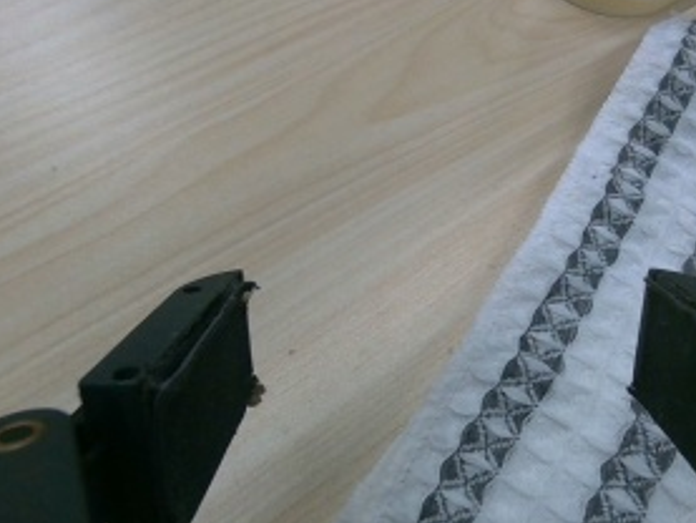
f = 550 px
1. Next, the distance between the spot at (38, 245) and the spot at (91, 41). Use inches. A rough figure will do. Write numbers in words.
three inches
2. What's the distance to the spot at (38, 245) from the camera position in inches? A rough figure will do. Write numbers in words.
seven inches
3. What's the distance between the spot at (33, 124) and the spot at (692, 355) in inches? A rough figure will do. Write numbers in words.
eight inches
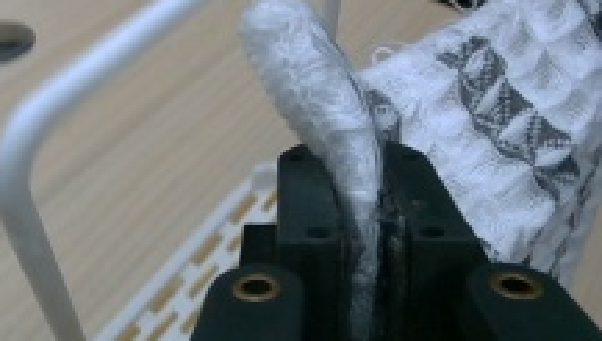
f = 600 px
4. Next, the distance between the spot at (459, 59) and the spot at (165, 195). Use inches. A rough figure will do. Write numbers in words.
ten inches
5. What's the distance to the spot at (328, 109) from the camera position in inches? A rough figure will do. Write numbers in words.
four inches
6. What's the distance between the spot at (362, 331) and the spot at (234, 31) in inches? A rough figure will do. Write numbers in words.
fifteen inches
